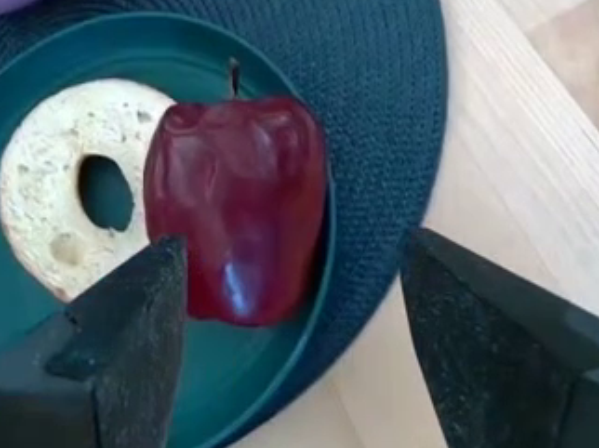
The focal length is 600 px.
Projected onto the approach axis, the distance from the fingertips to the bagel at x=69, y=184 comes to 16 centimeters.
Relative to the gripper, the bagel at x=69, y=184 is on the left.
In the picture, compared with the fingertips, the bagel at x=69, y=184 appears higher.
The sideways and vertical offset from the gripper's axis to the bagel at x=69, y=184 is 9 centimeters to the left and 5 centimeters down.
